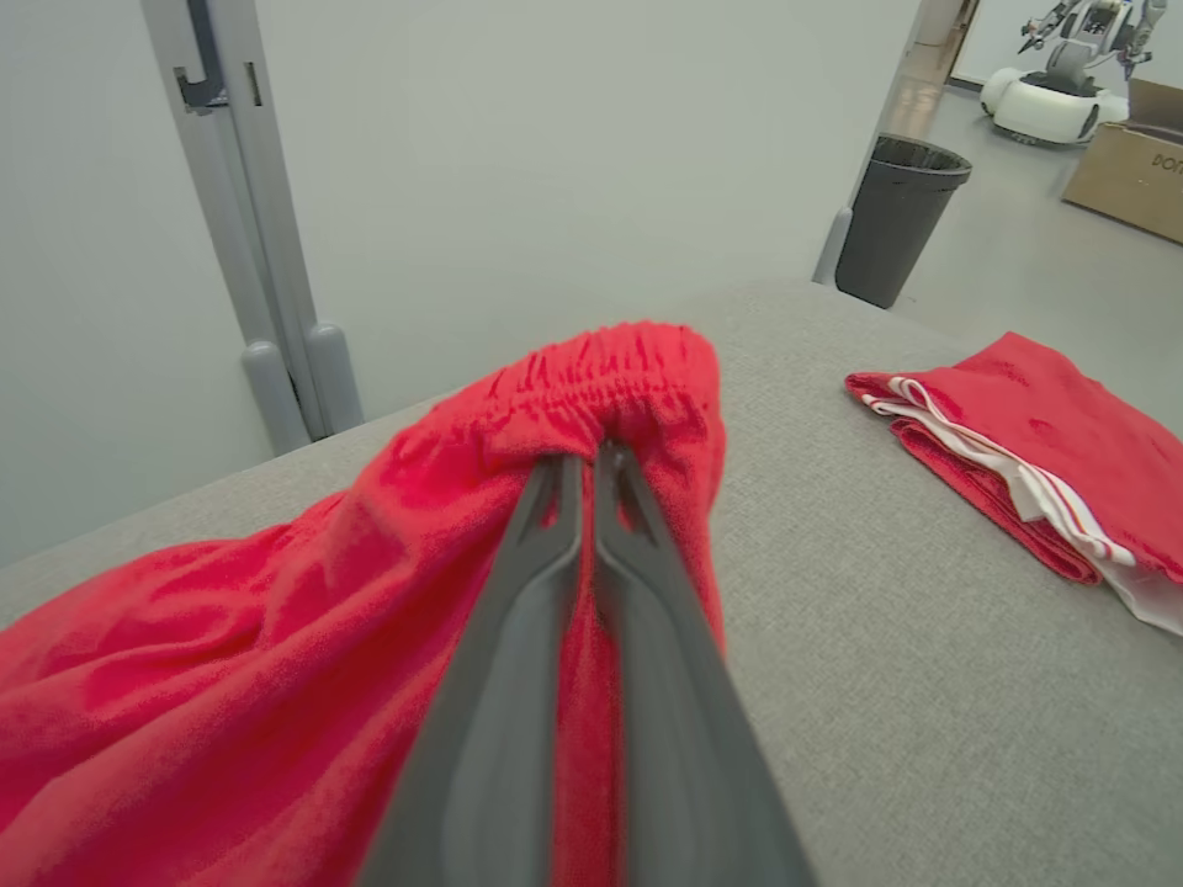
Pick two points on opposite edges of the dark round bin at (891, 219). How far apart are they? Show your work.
Actual size ≈ 16.9 cm
Edges: (853, 205), (929, 234)
Apparent size = √((929 − 853)² + (234 − 205)²) = 81 px
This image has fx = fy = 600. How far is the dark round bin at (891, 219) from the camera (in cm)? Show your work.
Depth = focal length × actual size / apparent size = 600 × 16.9 / 81 = 125.2 cm
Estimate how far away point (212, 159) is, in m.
0.524
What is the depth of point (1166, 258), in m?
1.777
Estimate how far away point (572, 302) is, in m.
0.900
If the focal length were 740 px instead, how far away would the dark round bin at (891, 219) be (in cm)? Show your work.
Depth = focal length × actual size / apparent size = 740 × 16.9 / 81 = 154.4 cm
